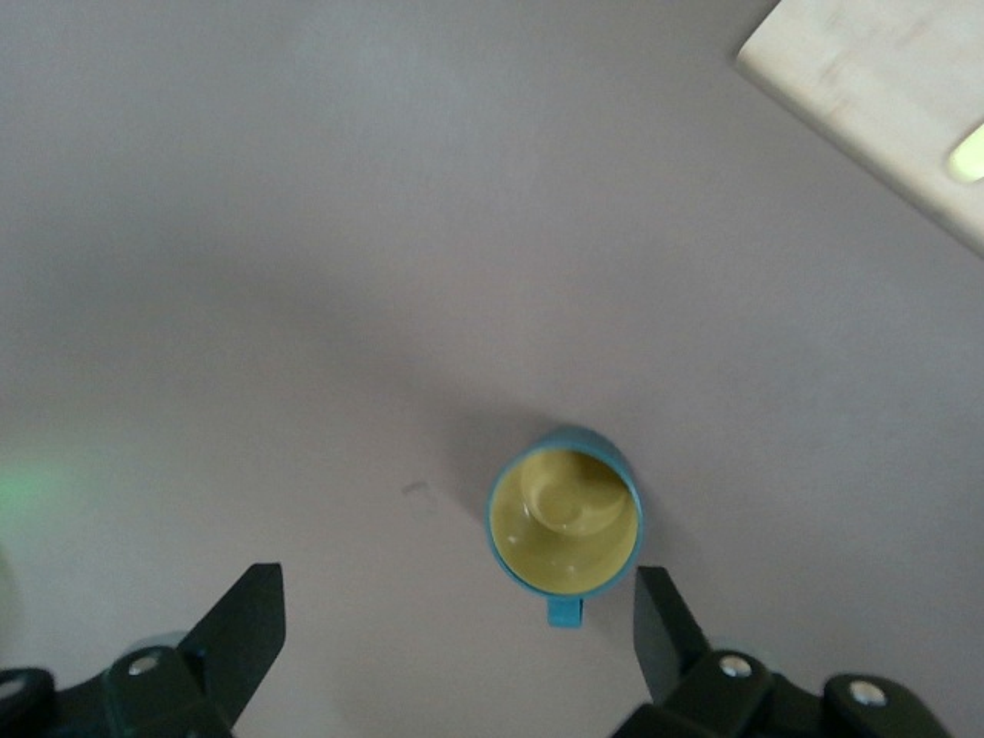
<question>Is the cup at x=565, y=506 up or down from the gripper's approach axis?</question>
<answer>Move down.</answer>
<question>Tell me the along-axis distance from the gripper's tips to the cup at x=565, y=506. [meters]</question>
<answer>0.229 meters forward.</answer>
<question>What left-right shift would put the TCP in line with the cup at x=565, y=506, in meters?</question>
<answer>0.055 meters right, more or less.</answer>
